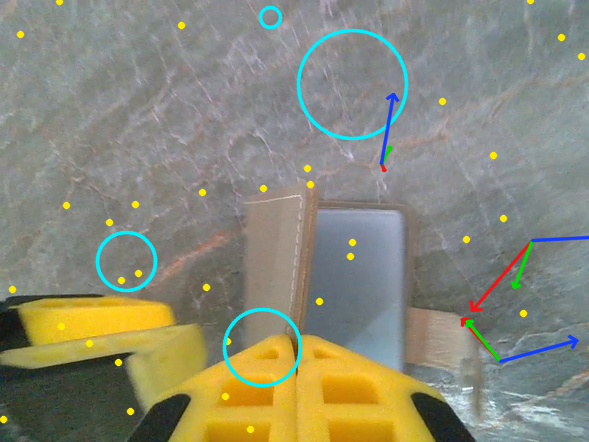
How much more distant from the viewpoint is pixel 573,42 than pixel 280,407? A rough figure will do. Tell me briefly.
My estimate is 6 cm.

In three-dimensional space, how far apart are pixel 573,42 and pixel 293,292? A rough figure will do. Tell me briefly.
The distance is about 12 cm.

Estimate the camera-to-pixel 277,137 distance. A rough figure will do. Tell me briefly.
17 cm.

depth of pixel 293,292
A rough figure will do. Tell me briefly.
Approximately 11 cm.

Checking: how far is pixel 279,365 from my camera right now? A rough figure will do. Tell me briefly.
Somewhere near 7 cm.

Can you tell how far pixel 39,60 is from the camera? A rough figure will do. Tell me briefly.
Around 26 cm.

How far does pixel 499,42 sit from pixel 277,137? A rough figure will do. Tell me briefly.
Straight line: 10 cm.

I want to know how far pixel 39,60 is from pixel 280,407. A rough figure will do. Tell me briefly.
31 cm

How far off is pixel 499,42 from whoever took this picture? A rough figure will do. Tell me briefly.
That's 13 cm.

